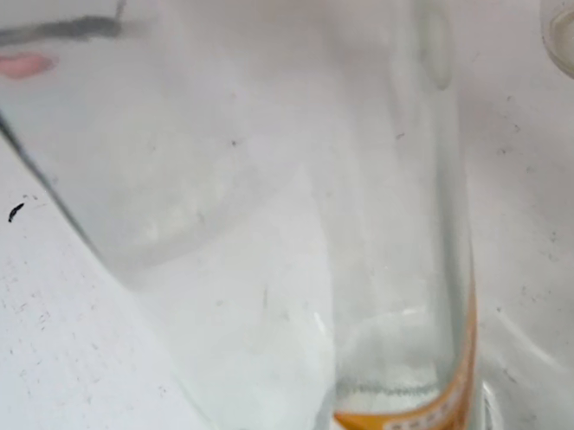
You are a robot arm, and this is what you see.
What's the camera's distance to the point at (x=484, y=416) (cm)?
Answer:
18.2 cm.
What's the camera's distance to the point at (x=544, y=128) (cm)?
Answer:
24.0 cm.
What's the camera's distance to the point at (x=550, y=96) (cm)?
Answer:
24.9 cm.
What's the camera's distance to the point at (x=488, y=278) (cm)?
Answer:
20.8 cm.
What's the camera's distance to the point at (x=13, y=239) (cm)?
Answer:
29.5 cm.
